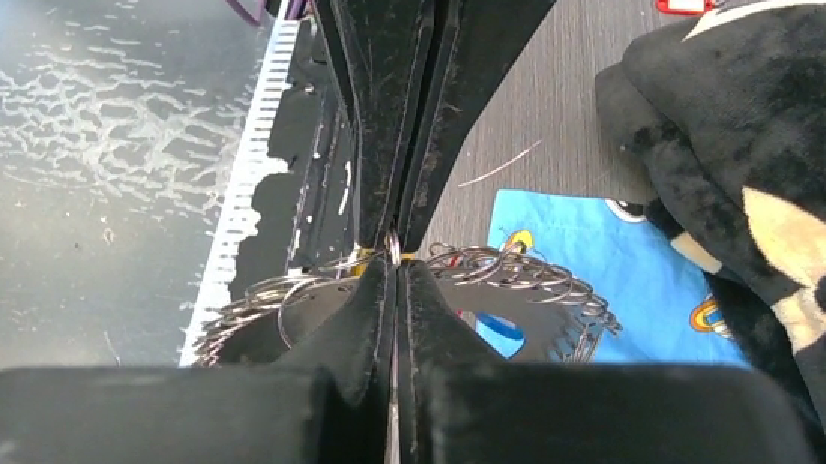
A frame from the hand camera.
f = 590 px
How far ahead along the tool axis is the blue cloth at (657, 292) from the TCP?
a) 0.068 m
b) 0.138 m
b
